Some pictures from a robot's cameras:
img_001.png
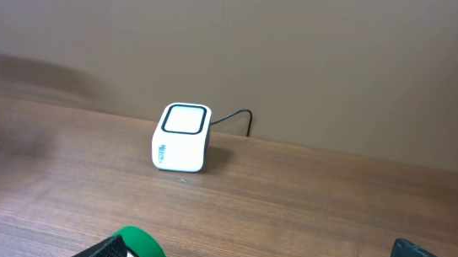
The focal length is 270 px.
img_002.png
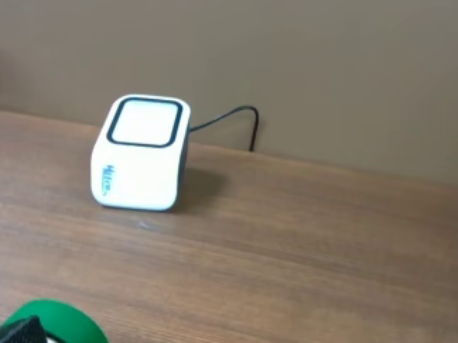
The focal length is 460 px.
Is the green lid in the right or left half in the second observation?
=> left
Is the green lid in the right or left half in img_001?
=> left
